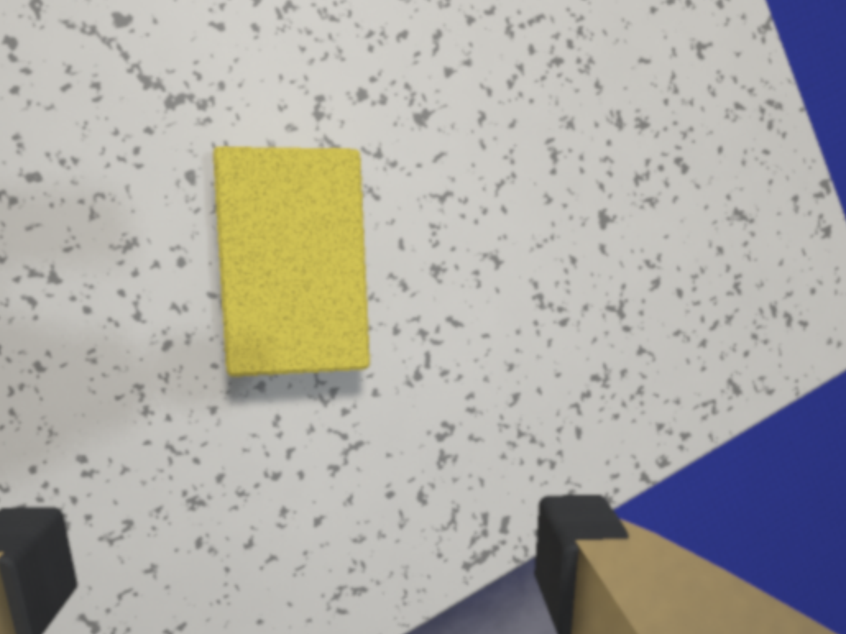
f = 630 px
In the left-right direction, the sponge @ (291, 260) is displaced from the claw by 2.7 cm left.
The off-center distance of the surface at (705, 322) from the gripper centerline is 20.0 cm right.
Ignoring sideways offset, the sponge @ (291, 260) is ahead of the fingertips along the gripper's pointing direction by 19.9 cm.
